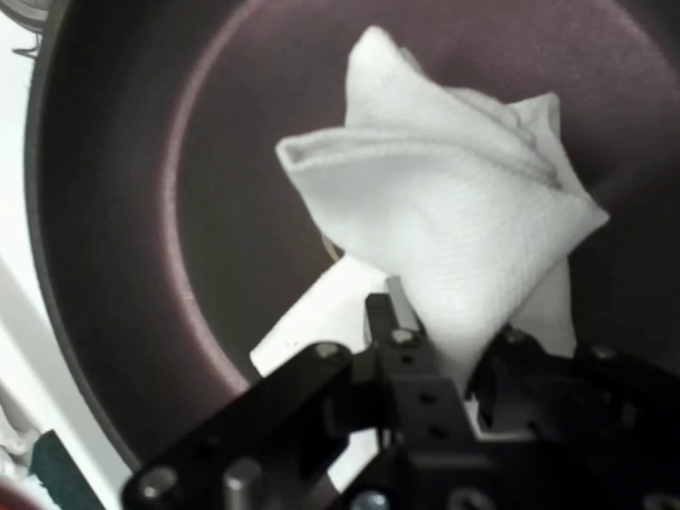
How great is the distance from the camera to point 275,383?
10.8cm

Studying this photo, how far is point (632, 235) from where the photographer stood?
19.5 cm

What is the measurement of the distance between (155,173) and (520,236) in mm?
197

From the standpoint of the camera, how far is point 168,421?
0.259 meters

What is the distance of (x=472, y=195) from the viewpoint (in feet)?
0.438

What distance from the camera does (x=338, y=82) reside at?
0.732 ft

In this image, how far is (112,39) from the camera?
22.4 cm

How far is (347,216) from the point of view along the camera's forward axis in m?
0.159

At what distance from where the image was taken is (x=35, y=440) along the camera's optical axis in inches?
14.16

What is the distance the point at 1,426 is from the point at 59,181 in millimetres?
212

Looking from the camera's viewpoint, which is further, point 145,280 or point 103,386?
point 145,280

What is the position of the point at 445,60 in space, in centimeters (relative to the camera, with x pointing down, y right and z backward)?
(-7.7, 4.2, -20.6)

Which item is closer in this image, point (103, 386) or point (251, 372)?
point (103, 386)

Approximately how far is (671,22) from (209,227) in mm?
208

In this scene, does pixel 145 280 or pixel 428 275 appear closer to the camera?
pixel 428 275

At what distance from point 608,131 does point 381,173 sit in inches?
3.97

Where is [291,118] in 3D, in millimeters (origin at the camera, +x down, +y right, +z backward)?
(-62, -22, -235)

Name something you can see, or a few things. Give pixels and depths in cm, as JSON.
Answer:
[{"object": "cloth", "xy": [441, 190], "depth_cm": 13.7}]
